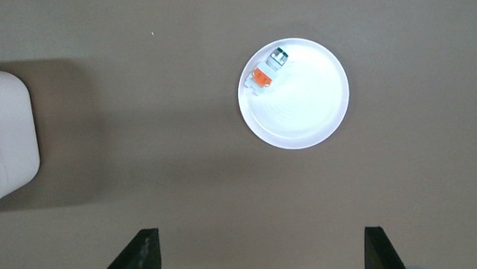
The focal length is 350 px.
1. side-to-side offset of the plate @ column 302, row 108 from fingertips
Right by 4.4 centimeters.
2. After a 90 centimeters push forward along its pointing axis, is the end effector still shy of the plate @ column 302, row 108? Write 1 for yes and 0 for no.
0
